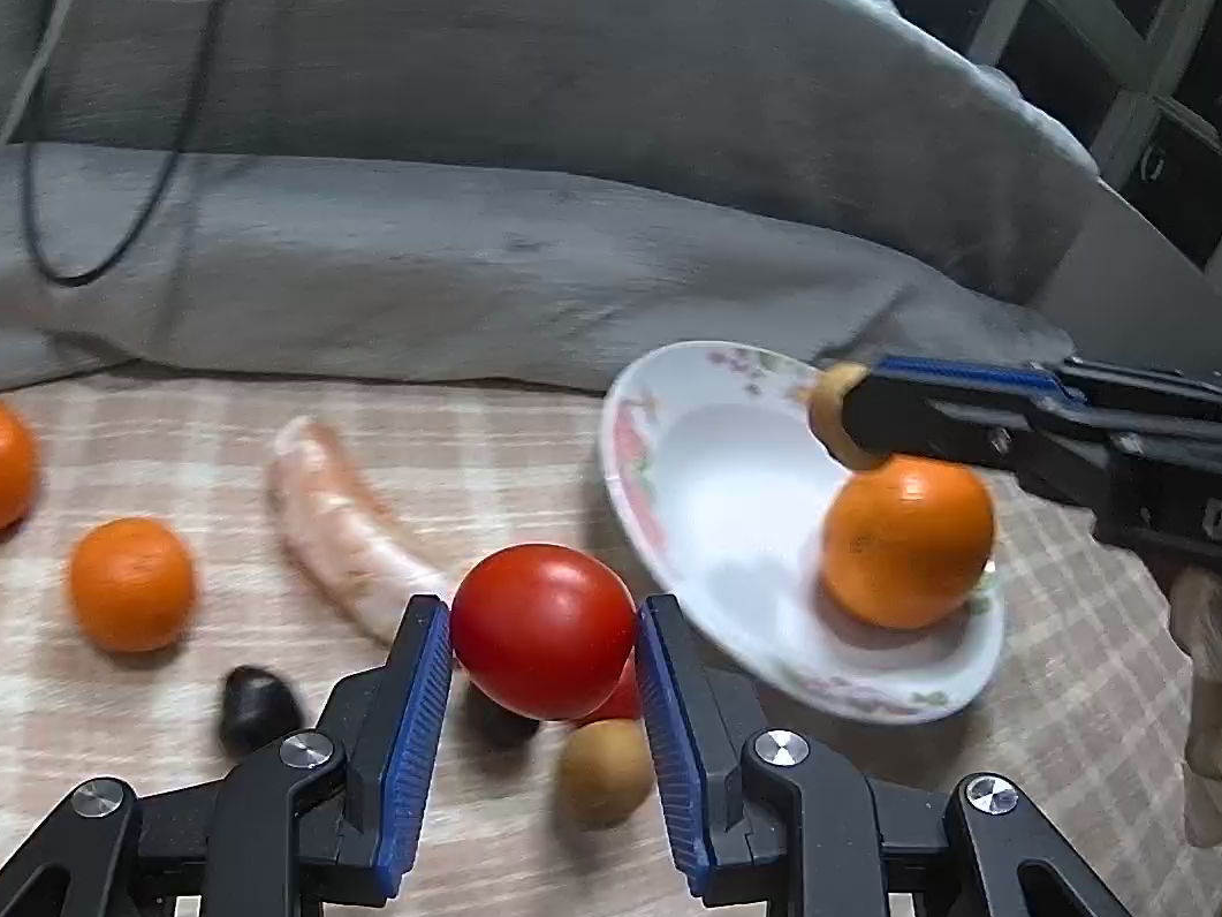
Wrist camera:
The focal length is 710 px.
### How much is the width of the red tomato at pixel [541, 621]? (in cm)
3 centimetres

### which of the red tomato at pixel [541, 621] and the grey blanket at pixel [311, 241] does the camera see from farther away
the grey blanket

